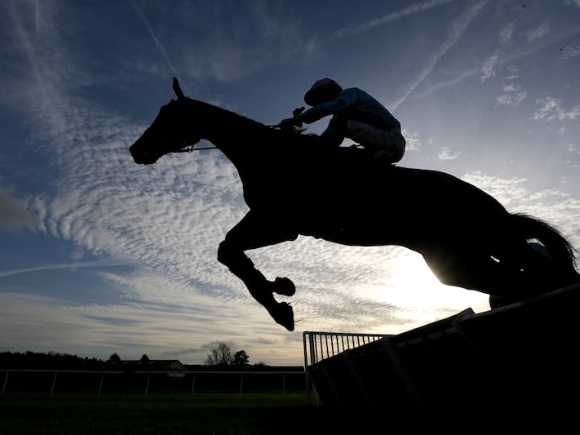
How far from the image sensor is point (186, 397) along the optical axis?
17.7 meters

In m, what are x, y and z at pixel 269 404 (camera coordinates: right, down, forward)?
(-0.67, 6.12, 11.79)

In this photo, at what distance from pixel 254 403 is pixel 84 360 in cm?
4802

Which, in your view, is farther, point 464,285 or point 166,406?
point 166,406

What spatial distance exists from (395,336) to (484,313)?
55.9 inches

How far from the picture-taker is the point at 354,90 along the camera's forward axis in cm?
330

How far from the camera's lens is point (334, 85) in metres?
3.60

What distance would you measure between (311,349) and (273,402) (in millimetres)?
4200

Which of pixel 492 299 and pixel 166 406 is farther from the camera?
pixel 166 406

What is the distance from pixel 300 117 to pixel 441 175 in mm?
1318

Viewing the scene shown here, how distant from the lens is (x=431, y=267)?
9.89 ft

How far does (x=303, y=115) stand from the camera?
3.21 metres

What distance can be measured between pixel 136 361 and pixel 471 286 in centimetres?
5888

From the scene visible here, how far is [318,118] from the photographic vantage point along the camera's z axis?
316 centimetres

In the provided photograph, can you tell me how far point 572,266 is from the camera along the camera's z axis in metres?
3.03

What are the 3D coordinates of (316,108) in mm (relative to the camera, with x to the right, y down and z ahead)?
(233, -939, 3114)

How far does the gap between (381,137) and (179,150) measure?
7.13 feet

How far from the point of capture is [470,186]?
304 cm

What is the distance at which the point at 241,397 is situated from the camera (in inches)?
740

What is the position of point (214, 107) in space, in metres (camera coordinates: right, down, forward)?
(-0.76, -1.11, 3.63)
